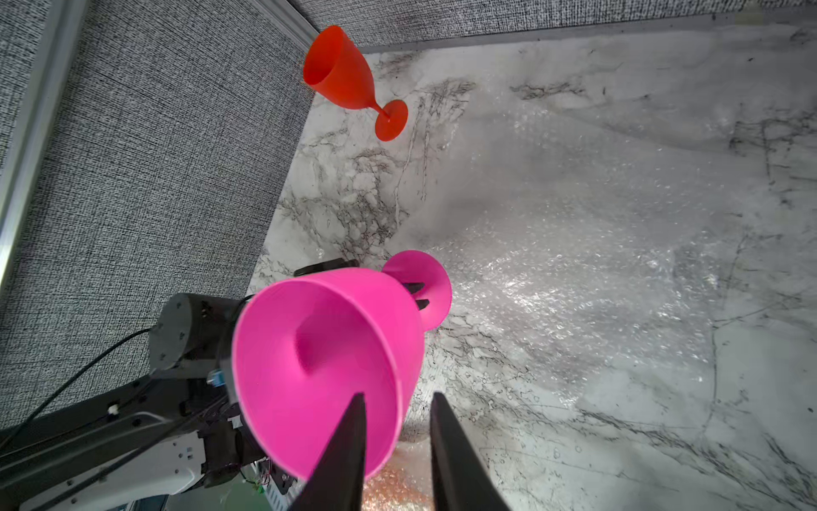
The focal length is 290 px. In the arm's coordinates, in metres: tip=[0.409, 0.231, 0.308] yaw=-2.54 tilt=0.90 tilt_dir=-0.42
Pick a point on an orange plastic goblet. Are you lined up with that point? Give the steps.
Orange plastic goblet: at (336, 68)
Spot straight below the gripper: (540, 357)
Error right in the image ≈ -0.184 m
Error up in the image ≈ 0.341 m
Image right, in the arm's axes = (cos(yaw), sin(yaw)) = (cos(-2.54), sin(-2.54)) = (-0.824, -0.566)
Image up, in the arm's axes = (-sin(yaw), cos(yaw)) = (0.566, -0.824)
Move = error right · image right + error up · image up = -0.184 · (-0.824, -0.566) + 0.341 · (0.566, -0.824) = (0.345, -0.177) m
New position = tip + move = (0.409, 0.231) + (0.345, -0.177) = (0.754, 0.054) m
Length of the move = √(0.345² + (-0.177)²) = 0.388 m
Lined up (within 0.02 m)? 0.388 ≥ 0.02, so no
